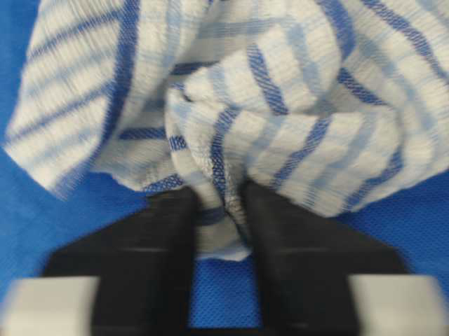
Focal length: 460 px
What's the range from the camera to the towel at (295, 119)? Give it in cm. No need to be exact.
12 centimeters

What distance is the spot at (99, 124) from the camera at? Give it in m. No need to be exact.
0.13 meters

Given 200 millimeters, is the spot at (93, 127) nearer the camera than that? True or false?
true

